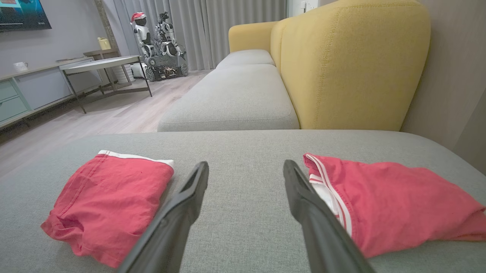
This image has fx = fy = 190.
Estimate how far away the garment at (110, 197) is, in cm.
27.2
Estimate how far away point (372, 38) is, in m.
0.465
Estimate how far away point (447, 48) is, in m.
0.434
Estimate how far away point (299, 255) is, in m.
0.225
